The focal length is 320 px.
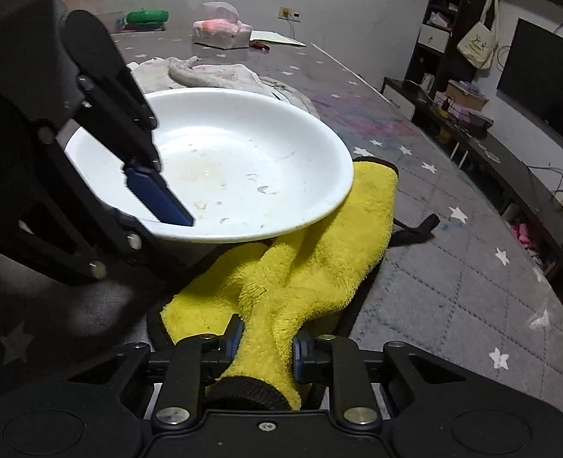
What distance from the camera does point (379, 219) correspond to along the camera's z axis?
8.17 inches

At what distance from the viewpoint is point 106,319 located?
152 mm

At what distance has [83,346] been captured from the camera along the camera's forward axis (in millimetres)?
137

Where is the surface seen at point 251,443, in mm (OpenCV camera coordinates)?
(-5, 37, 46)

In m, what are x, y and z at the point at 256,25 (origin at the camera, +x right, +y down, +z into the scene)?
(-0.159, -1.420, 1.896)

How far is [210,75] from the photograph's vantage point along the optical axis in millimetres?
479

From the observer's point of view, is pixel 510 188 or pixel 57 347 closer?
pixel 57 347

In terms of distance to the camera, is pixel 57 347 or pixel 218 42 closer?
pixel 57 347

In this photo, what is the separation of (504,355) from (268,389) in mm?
206

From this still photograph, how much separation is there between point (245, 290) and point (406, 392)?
0.10 metres

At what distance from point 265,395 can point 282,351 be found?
30 millimetres

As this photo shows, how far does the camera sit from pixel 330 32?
2040mm

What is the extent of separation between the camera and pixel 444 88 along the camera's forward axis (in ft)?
6.95

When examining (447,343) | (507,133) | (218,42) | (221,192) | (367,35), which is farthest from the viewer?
(367,35)

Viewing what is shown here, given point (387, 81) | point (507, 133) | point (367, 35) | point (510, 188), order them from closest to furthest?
point (510, 188) → point (507, 133) → point (367, 35) → point (387, 81)

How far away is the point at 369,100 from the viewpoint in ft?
1.71

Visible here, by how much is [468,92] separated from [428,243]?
2.26 m

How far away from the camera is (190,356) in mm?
81

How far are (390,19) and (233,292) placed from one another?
2.67 metres

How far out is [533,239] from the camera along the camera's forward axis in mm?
1281

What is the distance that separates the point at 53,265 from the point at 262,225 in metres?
0.11

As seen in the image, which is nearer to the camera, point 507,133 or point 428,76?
point 507,133

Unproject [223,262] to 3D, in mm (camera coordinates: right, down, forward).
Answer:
(-32, 18, 171)
